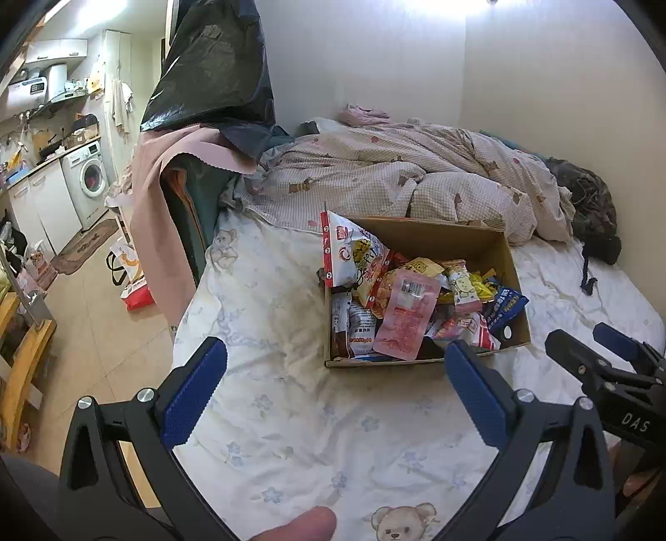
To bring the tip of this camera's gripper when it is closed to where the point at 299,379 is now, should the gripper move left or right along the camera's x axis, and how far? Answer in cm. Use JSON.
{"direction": "left", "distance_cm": 4.7}

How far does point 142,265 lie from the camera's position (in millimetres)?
568

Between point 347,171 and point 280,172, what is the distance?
0.206 meters

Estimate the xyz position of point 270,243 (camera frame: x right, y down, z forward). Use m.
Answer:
(-0.145, -0.052, 0.562)

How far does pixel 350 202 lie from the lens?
629mm

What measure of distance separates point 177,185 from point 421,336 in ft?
1.721

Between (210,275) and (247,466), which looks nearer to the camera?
(247,466)

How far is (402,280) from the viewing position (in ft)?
1.014

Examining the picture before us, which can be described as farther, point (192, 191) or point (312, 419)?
point (192, 191)

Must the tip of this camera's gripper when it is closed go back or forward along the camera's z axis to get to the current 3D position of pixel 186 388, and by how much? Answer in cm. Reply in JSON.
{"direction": "back", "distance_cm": 6.1}

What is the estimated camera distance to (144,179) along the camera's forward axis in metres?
0.531

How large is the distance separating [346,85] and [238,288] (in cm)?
155.6

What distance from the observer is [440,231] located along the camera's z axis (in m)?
0.352

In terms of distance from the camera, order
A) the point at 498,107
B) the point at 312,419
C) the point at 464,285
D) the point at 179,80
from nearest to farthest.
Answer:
the point at 312,419
the point at 464,285
the point at 179,80
the point at 498,107

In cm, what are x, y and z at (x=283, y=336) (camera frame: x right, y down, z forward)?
(-7.7, 10.5, 37.2)

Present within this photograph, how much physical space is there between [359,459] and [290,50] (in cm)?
187.3

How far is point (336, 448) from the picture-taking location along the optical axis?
240mm

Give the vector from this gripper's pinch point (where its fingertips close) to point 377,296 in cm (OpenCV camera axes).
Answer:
(5.4, 0.3, 19.2)

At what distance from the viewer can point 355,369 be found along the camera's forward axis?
0.332m

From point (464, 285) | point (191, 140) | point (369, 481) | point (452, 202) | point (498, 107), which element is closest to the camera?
point (369, 481)

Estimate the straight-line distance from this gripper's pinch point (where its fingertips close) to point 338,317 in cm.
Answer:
17.2

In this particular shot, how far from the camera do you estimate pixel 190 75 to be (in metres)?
0.616

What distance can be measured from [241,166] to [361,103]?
1323 mm

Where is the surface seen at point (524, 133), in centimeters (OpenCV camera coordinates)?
(115.6, -81.2, 108.5)

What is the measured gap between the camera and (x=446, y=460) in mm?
220

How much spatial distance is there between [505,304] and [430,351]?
0.131 m

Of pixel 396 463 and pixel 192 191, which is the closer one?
pixel 396 463
